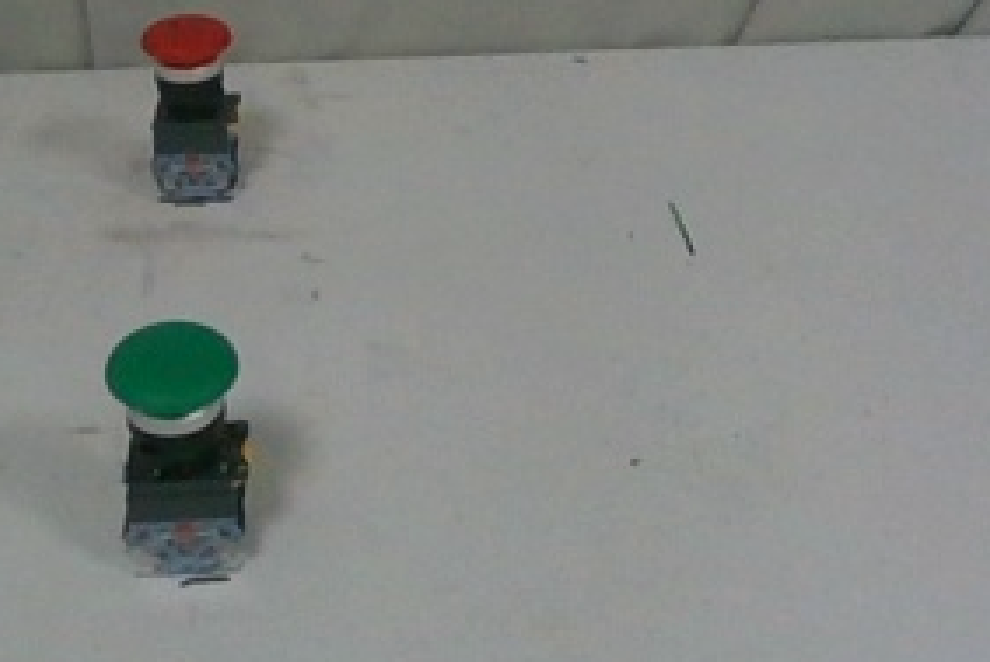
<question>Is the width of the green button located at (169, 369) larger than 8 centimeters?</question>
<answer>no</answer>
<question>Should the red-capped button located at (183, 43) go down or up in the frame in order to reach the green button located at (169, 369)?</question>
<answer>down</answer>
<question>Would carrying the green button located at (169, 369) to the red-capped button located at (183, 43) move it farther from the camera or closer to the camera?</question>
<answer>farther</answer>
